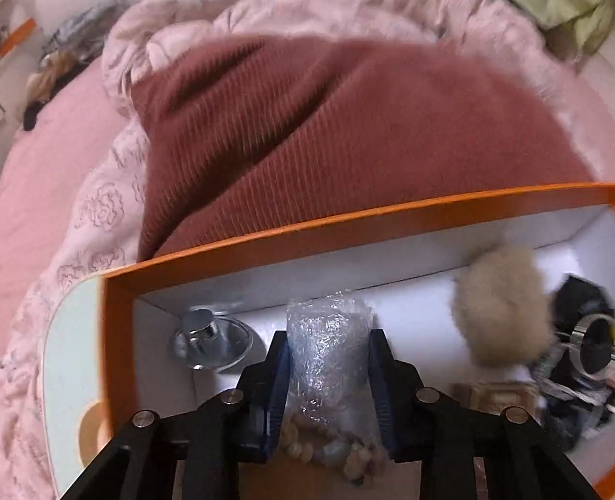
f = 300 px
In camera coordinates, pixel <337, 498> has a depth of 10.3 cm.
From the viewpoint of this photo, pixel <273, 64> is 14.9 cm away.
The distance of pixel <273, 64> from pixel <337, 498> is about 23.1 cm.
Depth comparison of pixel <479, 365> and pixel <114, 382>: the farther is pixel <479, 365>.
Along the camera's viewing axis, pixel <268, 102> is 14.5 cm out.
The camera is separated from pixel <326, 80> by 14.7 cm.
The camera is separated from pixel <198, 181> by 14.8 cm.
